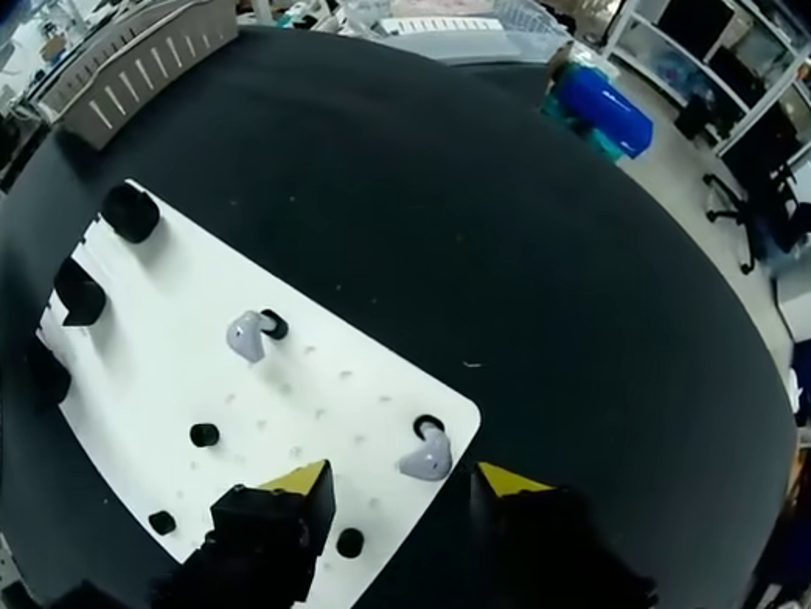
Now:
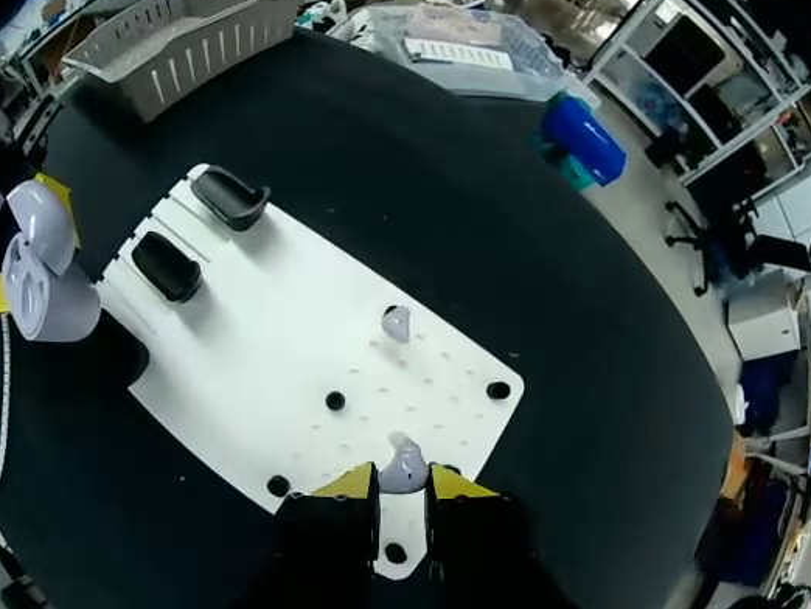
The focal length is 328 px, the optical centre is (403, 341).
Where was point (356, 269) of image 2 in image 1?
[241, 269]
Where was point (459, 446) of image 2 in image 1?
[367, 505]
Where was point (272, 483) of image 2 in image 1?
[161, 519]
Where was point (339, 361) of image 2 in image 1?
[217, 384]
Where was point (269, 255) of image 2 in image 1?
[164, 266]
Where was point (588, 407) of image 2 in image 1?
[597, 441]
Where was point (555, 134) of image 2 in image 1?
[574, 106]
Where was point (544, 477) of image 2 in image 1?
hidden
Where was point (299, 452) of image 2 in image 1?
[181, 490]
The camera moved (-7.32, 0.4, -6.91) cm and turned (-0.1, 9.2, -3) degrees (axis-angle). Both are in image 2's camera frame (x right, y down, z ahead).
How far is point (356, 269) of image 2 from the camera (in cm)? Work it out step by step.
Same point in image 1: (241, 269)
Lens distortion: too large to triangulate
Depth by eye ~ 20.3 cm
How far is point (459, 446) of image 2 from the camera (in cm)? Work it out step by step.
Same point in image 1: (367, 505)
Lens distortion: too large to triangulate
Depth by eye ~ 19.3 cm
